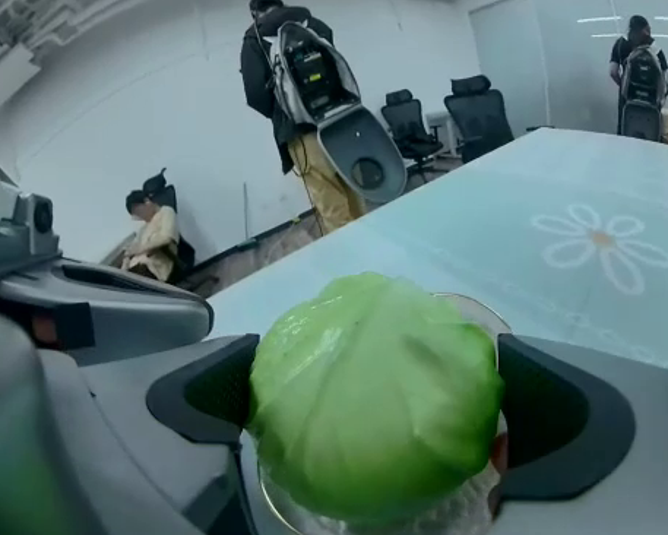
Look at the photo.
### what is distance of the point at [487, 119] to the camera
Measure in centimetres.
Approx. 112.1 cm

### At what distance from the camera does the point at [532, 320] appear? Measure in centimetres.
Approx. 13.1 cm

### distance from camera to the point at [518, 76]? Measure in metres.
Approx. 1.583 m

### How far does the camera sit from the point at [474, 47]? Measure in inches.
Approx. 72.7 in

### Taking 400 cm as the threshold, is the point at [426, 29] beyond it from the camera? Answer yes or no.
No

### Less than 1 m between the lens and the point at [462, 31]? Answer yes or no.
No

